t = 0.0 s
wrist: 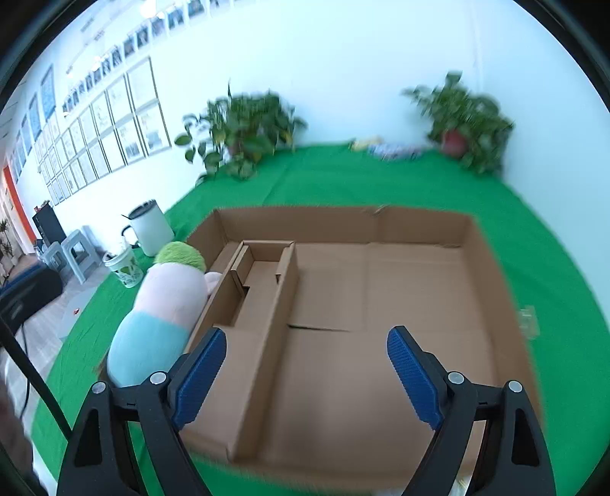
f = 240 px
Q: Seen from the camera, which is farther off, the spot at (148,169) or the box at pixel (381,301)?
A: the spot at (148,169)
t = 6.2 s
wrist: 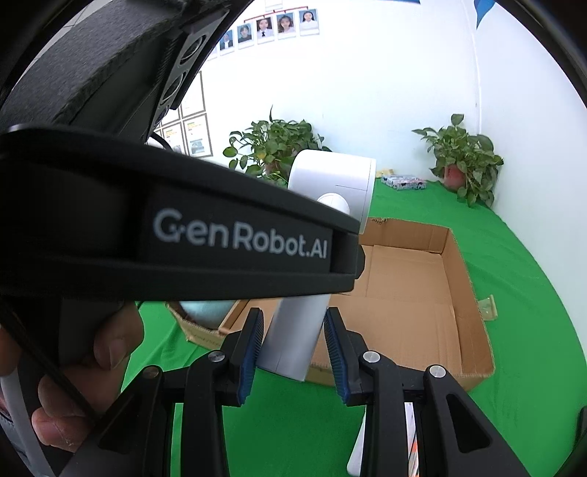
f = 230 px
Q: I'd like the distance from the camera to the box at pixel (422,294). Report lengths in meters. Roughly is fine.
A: 0.37 m
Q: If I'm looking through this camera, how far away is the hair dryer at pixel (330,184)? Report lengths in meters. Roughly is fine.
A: 0.14 m
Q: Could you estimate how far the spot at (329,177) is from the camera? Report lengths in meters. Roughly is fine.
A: 0.14 m
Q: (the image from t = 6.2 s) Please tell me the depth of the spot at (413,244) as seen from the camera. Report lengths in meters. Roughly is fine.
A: 0.47 m
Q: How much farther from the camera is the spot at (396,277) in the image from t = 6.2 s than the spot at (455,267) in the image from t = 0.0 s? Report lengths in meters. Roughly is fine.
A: 0.09 m
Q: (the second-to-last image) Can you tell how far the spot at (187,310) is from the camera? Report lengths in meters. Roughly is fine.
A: 0.22 m
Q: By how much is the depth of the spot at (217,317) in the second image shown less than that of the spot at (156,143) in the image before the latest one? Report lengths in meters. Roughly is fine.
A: 0.77 m
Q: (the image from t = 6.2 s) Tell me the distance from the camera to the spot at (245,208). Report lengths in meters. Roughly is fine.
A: 0.05 m
